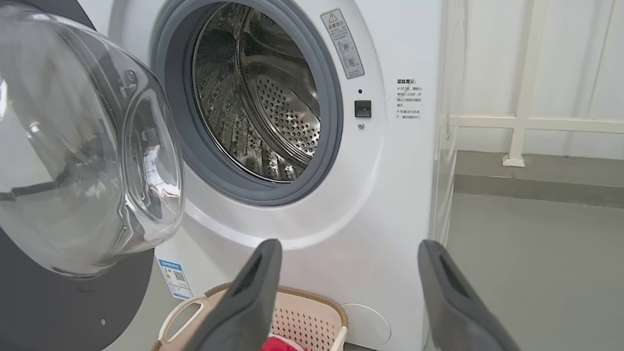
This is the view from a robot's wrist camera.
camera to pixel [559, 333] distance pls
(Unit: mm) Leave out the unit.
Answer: 571
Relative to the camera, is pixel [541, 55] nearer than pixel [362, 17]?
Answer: no
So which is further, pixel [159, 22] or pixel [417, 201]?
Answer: pixel [159, 22]
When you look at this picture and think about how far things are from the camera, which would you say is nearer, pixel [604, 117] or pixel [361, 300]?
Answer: pixel [361, 300]
